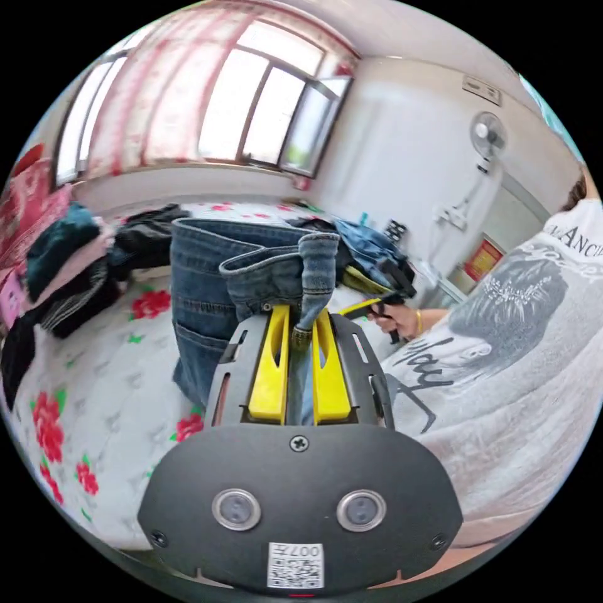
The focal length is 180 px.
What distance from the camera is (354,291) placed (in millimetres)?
720

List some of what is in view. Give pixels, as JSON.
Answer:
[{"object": "bed", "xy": [94, 389]}, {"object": "printed shirt", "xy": [502, 352]}]

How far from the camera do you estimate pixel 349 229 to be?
876 mm

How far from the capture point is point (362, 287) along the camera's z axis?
0.72 meters
